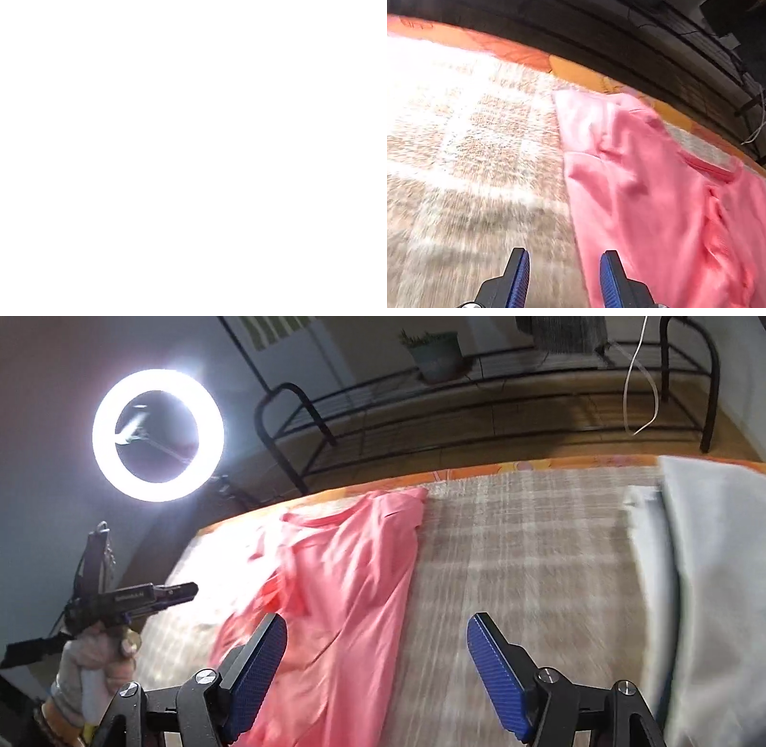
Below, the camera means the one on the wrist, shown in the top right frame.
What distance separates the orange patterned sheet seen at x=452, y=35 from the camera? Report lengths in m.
From the viewpoint of this photo, the orange patterned sheet seen at x=452, y=35 is 0.195 meters away.

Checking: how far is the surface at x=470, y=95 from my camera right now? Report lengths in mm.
The estimated depth of the surface at x=470, y=95 from the camera is 172 millimeters.

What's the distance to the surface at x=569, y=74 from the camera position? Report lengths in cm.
The surface at x=569, y=74 appears at a camera distance of 22.8 centimeters.

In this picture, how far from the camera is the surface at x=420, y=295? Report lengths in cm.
From the viewpoint of this photo, the surface at x=420, y=295 is 10.3 centimeters away.

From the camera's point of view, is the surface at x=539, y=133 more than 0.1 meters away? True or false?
true

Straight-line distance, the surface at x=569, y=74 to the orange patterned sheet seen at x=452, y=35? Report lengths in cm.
As the crow flies, the surface at x=569, y=74 to the orange patterned sheet seen at x=452, y=35 is 10.2 centimeters.

